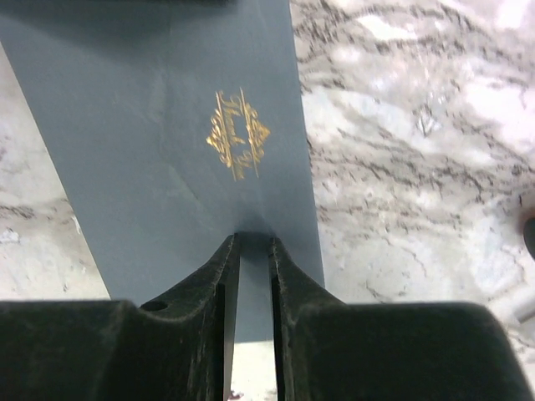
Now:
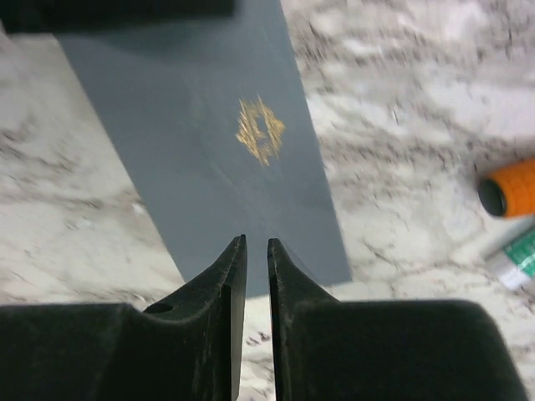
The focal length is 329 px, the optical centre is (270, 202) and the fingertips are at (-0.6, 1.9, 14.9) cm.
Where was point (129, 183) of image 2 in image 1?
[62, 186]
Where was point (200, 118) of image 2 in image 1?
[162, 110]
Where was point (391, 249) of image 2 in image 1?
[402, 298]
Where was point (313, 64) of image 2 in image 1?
[319, 47]
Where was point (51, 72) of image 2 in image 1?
out of view
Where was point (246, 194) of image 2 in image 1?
[211, 216]
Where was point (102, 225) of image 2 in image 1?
[32, 241]
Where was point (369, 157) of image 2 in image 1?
[383, 177]
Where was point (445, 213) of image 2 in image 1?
[476, 257]
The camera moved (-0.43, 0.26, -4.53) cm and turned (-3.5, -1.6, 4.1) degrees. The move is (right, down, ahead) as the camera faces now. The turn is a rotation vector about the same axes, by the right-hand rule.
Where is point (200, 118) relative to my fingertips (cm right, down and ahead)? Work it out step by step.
Same point in image 1: (162, 110)
Lens distortion: small
Corrected for the turn = (162, 110) rotated by (3.5, 1.6, -4.1) degrees = (163, 97)
Shift in x = 163 − 200 = -37 px
Pixels from centre = 163 − 270 = -107 px
Depth = (focal length × move right − pixels from centre × move ahead) ÷ shift = (329 × (-0.43) − (-107) × (-4.53)) ÷ (-37) = (-141.47 − 484.71) ÷ (-37) = -626.18 ÷ (-37) = 16.9 cm
Right of the camera = (x − centre x) × depth ÷ focal length = (200 − 270) × 16.9 ÷ 329 = -3.6 cm
Down from the camera = (y − centre y) × depth ÷ focal length = (118 − 202) × 16.9 ÷ 329 = -4.3 cm
Offset = (right, down, depth) − fingertips = (-3.6, -4.3, 16.9) − (-0.6, 1.9, 14.9) = (-3.0, -6.2, 2.0) cm
Would closing now pinch that exact spot? no
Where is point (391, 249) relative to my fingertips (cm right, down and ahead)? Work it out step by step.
Same point in image 1: (402, 298)
Lens distortion: small
Corrected for the turn = (402, 298) rotated by (3.5, 1.6, -4.1) degrees = (417, 268)
Shift in x = 417 − 391 = 26 px
Pixels from centre = 417 − 270 = 147 px
Depth = (focal length × move right − pixels from centre × move ahead) ÷ shift = (329 × (-0.43) − 147 × (-4.53)) ÷ 26 = (-141.47 − (-665.91)) ÷ 26 = 524.44 ÷ 26 = 20.2 cm
Right of the camera = (x − centre x) × depth ÷ focal length = (391 − 270) × 20.2 ÷ 329 = 7.4 cm
Down from the camera = (y − centre y) × depth ÷ focal length = (249 − 202) × 20.2 ÷ 329 = 2.9 cm
Offset = (right, down, depth) − fingertips = (7.4, 2.9, 20.2) − (-0.6, 1.9, 14.9) = (8.0, 1.0, 5.3) cm
Would closing now pinch that exact spot? no
